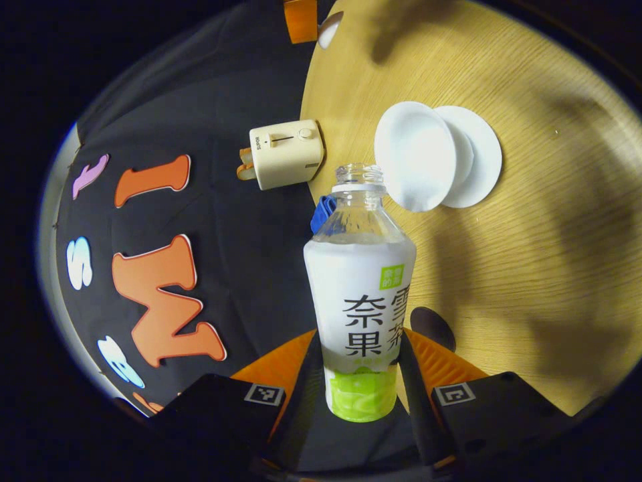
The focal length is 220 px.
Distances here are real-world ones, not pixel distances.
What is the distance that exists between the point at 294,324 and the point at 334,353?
408 millimetres

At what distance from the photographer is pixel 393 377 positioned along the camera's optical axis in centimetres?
10.2

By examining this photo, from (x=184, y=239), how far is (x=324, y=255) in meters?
0.544

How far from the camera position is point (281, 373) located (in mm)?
87

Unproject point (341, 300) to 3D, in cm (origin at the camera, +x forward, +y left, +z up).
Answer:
(9.2, -0.9, -3.0)

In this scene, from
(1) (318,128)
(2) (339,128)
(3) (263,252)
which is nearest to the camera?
(2) (339,128)

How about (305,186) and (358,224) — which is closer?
(358,224)

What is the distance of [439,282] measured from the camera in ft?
0.575

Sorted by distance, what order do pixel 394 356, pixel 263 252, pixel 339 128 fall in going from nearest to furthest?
pixel 394 356
pixel 339 128
pixel 263 252

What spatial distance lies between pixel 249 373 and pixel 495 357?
0.184 meters

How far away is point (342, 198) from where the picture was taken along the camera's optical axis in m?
0.103

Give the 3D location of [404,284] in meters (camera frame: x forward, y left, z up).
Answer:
(0.091, -0.038, -0.023)

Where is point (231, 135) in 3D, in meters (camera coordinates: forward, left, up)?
(0.570, 0.303, 0.378)

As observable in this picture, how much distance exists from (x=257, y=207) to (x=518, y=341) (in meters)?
0.611

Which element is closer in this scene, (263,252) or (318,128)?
(318,128)

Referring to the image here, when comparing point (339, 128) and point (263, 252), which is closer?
point (339, 128)

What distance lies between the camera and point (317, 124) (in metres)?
0.383

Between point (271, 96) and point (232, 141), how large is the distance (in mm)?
199

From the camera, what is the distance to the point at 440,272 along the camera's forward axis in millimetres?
171

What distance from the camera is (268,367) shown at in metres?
0.092

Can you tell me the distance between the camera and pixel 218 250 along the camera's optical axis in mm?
509

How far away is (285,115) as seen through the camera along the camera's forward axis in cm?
59.9

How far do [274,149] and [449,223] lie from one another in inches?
12.83
